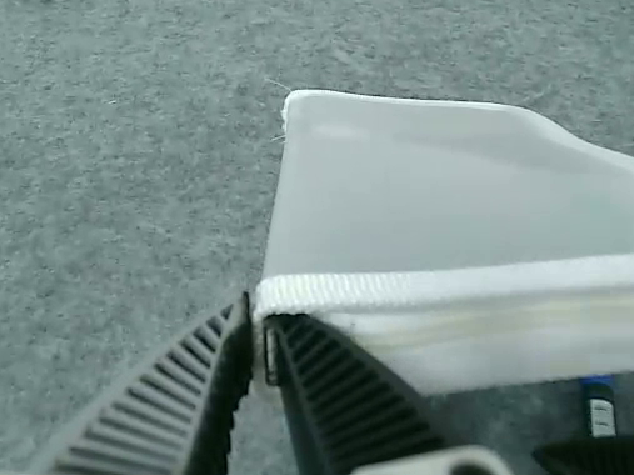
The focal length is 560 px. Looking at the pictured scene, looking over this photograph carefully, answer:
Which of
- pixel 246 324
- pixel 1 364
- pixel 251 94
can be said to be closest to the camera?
pixel 246 324

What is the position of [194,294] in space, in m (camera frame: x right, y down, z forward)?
(-0.064, 0.030, 0.296)

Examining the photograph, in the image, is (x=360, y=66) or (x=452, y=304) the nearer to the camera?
(x=452, y=304)

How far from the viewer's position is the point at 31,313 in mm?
294

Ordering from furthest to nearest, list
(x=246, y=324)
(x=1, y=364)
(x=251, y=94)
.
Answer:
(x=251, y=94)
(x=1, y=364)
(x=246, y=324)

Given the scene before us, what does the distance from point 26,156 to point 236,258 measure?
17.1 centimetres

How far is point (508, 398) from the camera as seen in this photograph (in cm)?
25.1

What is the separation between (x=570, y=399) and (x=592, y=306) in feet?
0.427

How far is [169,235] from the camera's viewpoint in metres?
0.322

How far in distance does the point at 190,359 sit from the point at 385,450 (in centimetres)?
4.0

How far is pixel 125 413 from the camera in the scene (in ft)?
0.300

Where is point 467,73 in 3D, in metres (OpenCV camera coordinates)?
(0.109, -0.119, 0.407)

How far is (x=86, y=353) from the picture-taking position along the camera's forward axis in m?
0.278

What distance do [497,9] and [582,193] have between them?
305 mm

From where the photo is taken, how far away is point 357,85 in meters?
0.405

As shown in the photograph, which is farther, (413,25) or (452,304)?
(413,25)

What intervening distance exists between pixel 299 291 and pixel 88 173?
0.274 meters

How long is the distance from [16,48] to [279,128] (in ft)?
0.783

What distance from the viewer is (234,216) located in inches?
12.95

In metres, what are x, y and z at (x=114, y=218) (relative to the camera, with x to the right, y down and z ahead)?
(-0.120, -0.011, 0.332)

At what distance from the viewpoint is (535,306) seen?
0.452 ft

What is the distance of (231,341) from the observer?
11.2cm

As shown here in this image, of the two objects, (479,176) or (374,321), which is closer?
(374,321)
